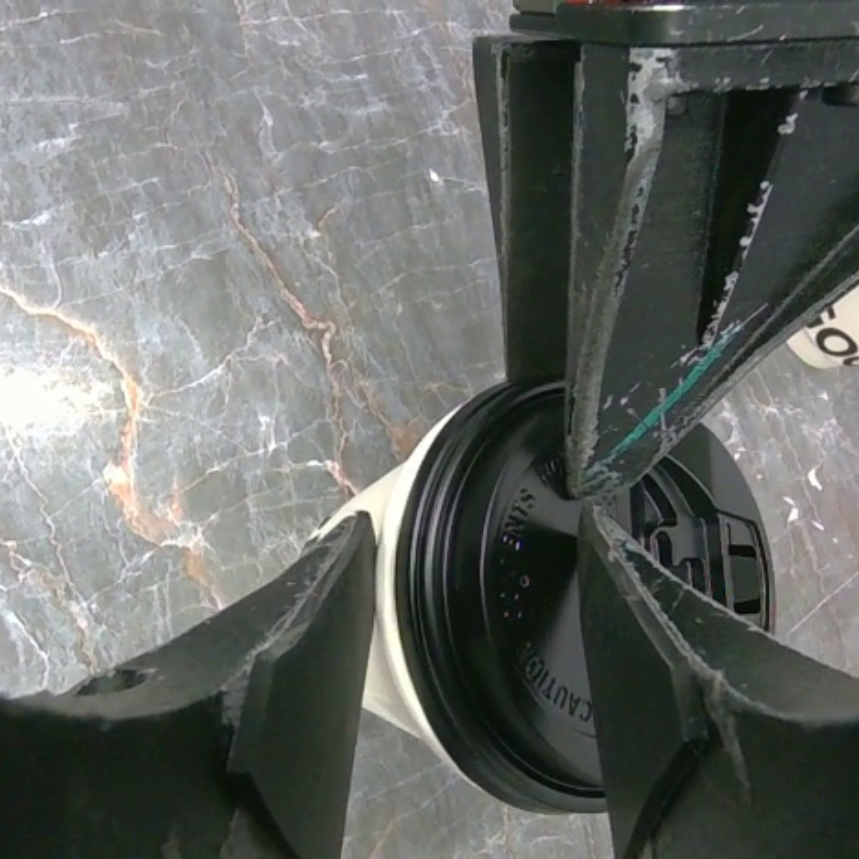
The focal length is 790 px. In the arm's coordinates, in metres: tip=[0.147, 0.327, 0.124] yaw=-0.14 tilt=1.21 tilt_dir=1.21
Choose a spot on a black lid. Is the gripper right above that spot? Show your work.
Black lid: pixel (489, 544)
Going straight down, the gripper lands at: (474, 531)
Error right in the picture ~ -0.002 m
Error up in the picture ~ -0.003 m
Picture right, in the arm's axes = (cos(yaw), sin(yaw)) = (cos(-0.14), sin(-0.14)) = (0.990, -0.140)
Picture up, in the arm's axes = (-sin(yaw), cos(yaw)) = (0.140, 0.990)
Move = error right * picture right + error up * picture up = -0.002 * (0.990, -0.140) + (-0.003) * (0.140, 0.990) = (-0.002, -0.003) m
Target = tip + move = (0.147, 0.327) + (-0.002, -0.003) = (0.145, 0.324) m
Length of the move = sqrt((-0.002)**2 + (-0.003)**2) = 0.004 m
Lined up (within 0.02 m)? 0.004 < 0.02, so yes
